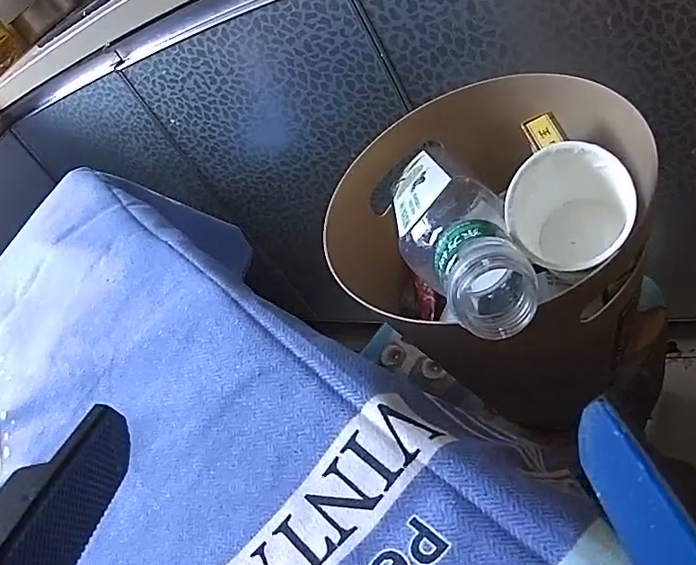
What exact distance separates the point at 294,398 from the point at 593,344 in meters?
0.19

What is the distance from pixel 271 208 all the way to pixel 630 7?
58.1 cm

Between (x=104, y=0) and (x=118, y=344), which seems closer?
(x=118, y=344)

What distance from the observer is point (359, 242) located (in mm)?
376

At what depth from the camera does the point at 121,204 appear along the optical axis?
44.3 cm

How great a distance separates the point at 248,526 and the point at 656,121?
529 millimetres

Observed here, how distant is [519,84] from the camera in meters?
0.37

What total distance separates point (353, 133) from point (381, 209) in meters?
0.29

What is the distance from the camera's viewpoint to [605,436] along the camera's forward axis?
100 millimetres

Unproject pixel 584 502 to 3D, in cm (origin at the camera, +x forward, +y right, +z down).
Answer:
(17.8, 8.6, 8.2)

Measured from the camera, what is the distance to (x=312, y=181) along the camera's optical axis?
75.1 centimetres

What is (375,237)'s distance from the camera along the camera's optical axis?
391mm

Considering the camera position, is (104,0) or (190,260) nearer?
(190,260)

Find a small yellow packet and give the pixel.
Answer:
(545, 132)

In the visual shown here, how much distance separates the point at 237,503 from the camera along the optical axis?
0.740 feet

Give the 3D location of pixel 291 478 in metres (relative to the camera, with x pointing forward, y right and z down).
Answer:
(0.221, -0.024, 0.082)

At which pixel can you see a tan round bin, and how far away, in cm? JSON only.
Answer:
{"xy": [635, 119], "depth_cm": 29.3}

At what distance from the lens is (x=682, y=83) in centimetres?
44.5

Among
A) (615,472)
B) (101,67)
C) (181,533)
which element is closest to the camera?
(615,472)

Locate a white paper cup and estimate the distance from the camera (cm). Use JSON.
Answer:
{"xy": [572, 217], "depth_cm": 26.9}

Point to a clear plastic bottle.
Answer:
(464,244)
